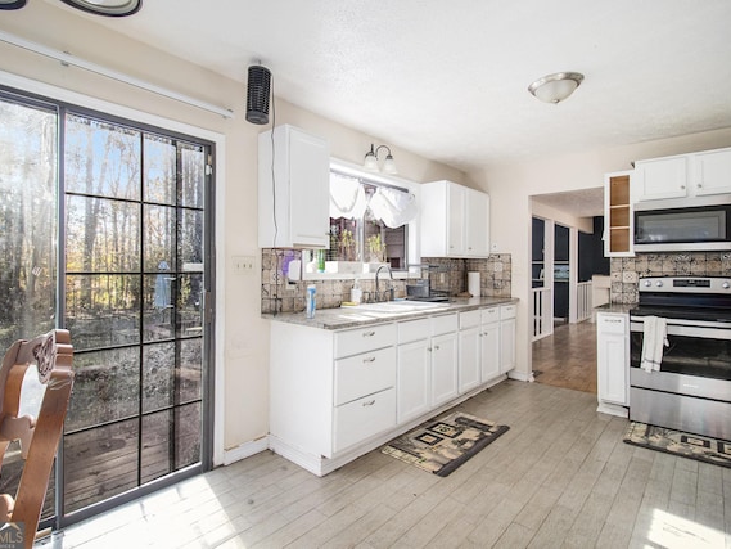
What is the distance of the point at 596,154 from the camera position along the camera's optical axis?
13.2 ft

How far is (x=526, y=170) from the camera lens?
176 inches

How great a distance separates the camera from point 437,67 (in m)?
2.40

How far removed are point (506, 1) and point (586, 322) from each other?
324 inches

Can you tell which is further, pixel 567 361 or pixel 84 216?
pixel 567 361

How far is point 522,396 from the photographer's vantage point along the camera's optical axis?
12.8ft

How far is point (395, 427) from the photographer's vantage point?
2.80 m

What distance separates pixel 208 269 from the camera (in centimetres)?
243

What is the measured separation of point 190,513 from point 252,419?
0.70 m

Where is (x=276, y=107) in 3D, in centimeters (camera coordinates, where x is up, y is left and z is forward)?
(119, 63, 277)

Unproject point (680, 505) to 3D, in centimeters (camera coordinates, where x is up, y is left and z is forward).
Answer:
(-124, -168, 214)

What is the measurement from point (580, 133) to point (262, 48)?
284cm

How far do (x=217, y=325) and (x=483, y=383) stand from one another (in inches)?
106

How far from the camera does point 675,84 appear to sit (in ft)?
8.63

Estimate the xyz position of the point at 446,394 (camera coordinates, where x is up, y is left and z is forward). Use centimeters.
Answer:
(-101, -68, 332)

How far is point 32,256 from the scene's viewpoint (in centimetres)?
181

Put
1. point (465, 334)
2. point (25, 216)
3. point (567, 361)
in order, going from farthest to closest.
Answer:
1. point (567, 361)
2. point (465, 334)
3. point (25, 216)

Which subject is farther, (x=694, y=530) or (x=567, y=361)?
(x=567, y=361)

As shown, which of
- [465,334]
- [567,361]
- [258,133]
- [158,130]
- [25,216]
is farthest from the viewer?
[567,361]

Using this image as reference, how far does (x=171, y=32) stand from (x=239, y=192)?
92cm

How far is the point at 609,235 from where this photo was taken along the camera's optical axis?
3.76 m

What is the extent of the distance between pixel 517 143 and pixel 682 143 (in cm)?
142

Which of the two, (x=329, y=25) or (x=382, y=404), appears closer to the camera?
(x=329, y=25)
